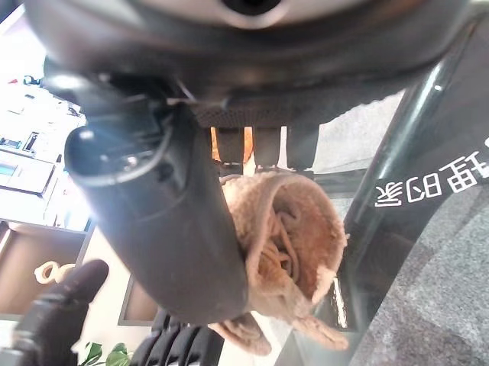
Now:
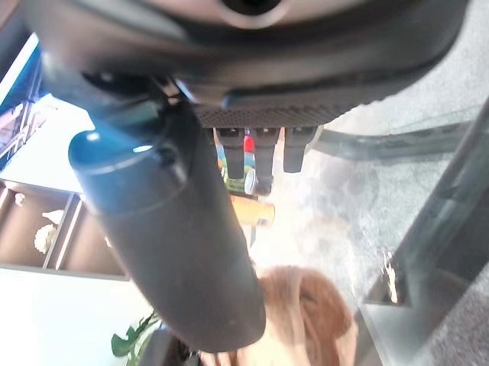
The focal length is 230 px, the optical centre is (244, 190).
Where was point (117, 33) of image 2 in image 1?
on the gripper
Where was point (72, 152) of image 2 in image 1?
on the gripper
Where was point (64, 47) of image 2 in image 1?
on the gripper
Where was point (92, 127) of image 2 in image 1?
on the gripper
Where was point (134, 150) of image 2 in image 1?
moved
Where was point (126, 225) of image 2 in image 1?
on the gripper
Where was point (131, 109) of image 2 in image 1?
on the gripper
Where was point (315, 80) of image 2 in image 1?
on the gripper
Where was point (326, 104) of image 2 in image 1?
on the gripper
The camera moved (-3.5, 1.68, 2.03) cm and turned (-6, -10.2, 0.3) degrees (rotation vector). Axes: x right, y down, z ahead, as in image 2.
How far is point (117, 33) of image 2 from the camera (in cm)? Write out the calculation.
Same point in image 1: it moves with the camera, so can't triangulate
Depth by eye ≈ 4.0 cm
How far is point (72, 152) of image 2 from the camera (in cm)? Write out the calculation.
Same point in image 1: it moves with the camera, so can't triangulate
Depth by eye ≈ 6.0 cm
